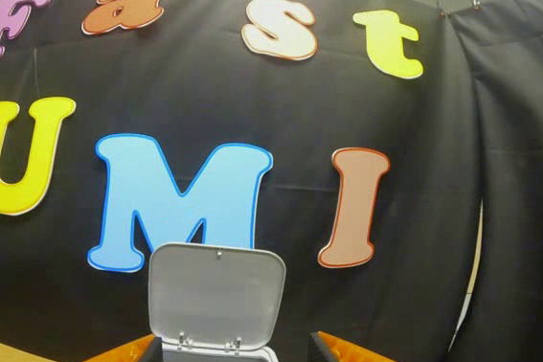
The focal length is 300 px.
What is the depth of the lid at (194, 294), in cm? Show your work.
Real size ~ 18.6 cm
Edges: (148, 290), (279, 303)
Size in the image = sqrt((279 - 148)**2 + (303 - 290)**2) = 132 px
Depth = focal length * real size / size in the image = 300 * 18.6 / 132 = 42.3 cm
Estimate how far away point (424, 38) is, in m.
0.614
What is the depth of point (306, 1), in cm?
61.3
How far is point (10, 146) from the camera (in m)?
0.537
